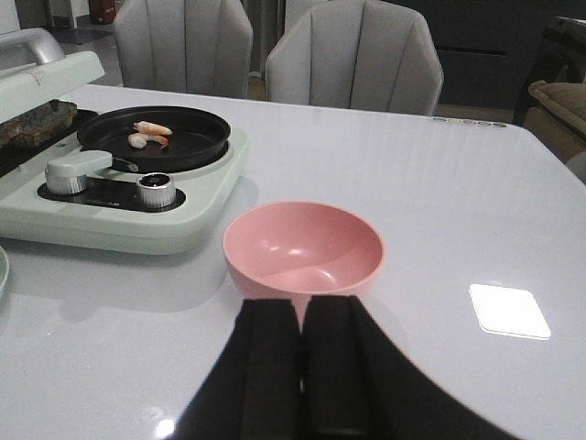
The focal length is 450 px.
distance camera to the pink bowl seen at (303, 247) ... 17.3 inches
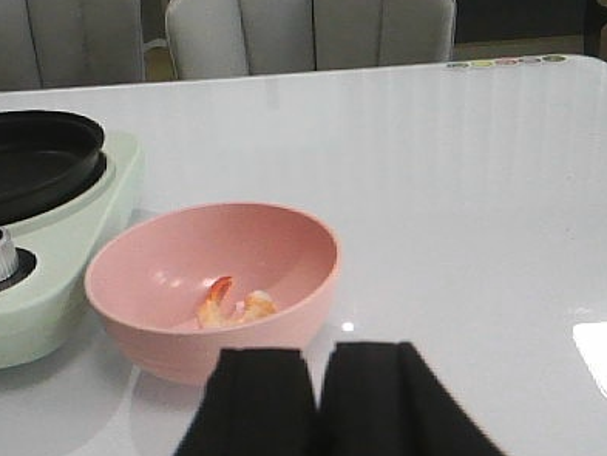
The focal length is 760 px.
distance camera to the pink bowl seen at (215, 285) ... 17.7 inches
